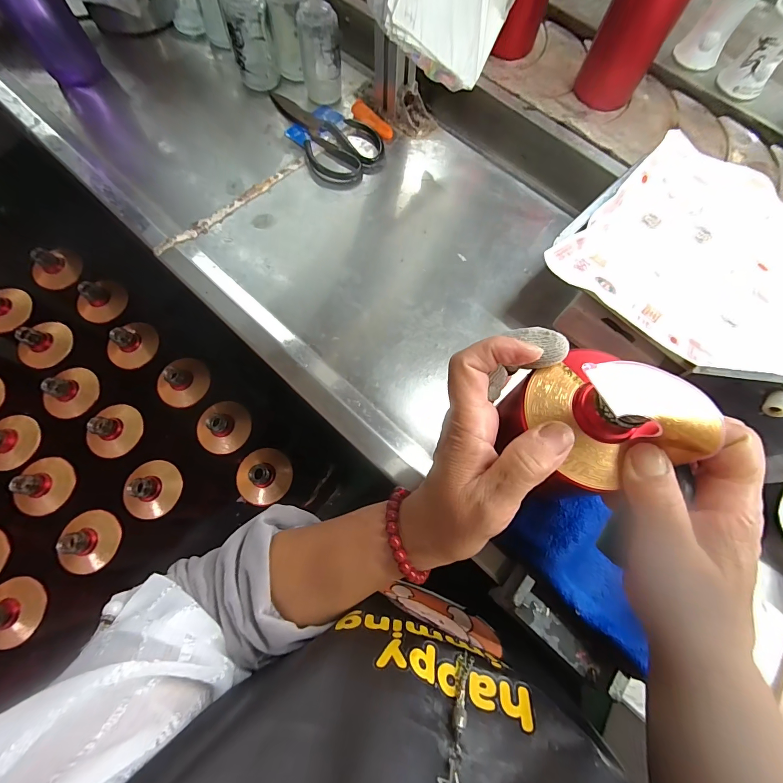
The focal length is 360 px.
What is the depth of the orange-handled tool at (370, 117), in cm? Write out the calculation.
Opposite edges: (352, 104), (392, 139)
True size across the view ≈ 7.6 cm
Size in the image = √((392 − 352)² + (139 − 104)²) = 53 px
Distance from the camera = focal length × true size ÷ size in the image = 360 × 7.6 ÷ 53 = 51.6 cm
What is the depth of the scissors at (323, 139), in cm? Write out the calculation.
Opposite edges: (272, 103), (383, 142)
True size across the view ≈ 16.6 cm
Size in the image = √((383 − 272)² + (142 − 103)²) = 118 px
Distance from the camera = focal length × true size ÷ size in the image = 360 × 16.6 ÷ 118 = 50.6 cm
